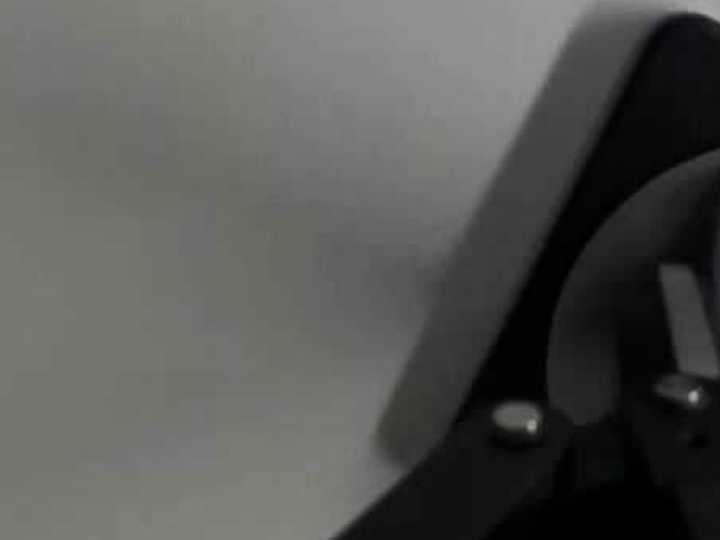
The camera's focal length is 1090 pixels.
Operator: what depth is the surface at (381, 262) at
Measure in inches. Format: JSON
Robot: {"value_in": 7.3}
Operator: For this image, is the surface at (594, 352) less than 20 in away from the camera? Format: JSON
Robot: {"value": true}
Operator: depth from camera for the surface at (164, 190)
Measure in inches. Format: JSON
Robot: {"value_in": 7.4}
